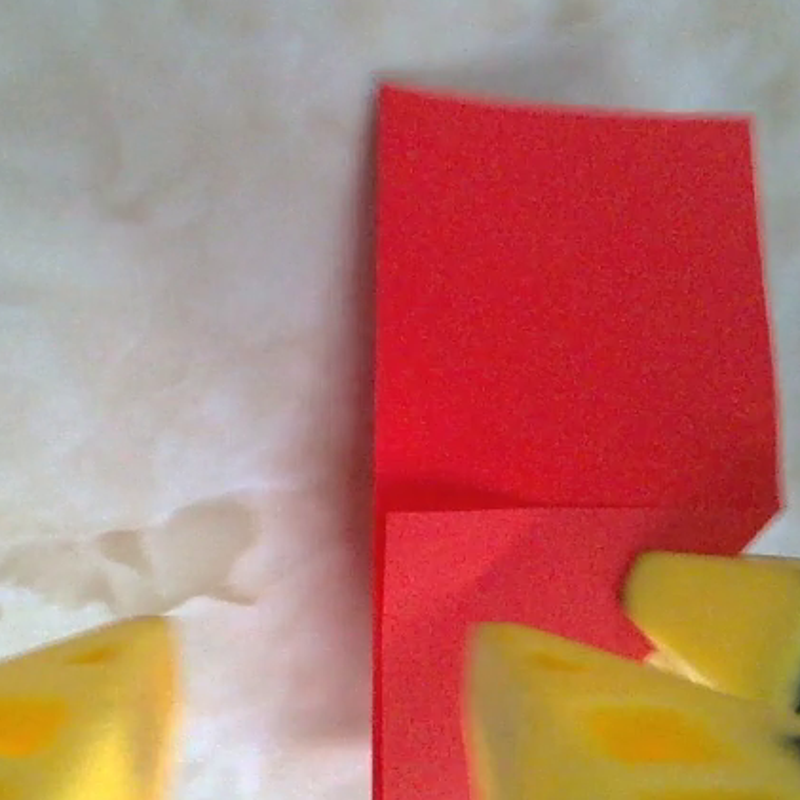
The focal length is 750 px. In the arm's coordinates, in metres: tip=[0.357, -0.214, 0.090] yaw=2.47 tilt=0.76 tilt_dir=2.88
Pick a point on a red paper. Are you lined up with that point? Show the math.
Red paper: at (572, 401)
Where the gripper would land if lowered straight down: (78, 503)
Offset right in the picture ~ 0.112 m
Offset up in the picture ~ 0.012 m
Picture right, in the arm's axes = (cos(yaw), sin(yaw)) = (cos(2.47), sin(2.47)) = (-0.783, 0.622)
Picture up, in the arm's axes = (-sin(yaw), cos(yaw)) = (-0.622, -0.783)
Move = offset right * picture right + offset up * picture up = 0.112 * (-0.783, 0.622) + 0.012 * (-0.622, -0.783) = (-0.095, 0.060) m
Goal = tip + move = (0.357, -0.214) + (-0.095, 0.060) = (0.262, -0.154) m
Length of the move = sqrt((-0.095)**2 + 0.060**2) = 0.112 m
Lined up (within 0.02 m)? 0.112 >= 0.02, so no
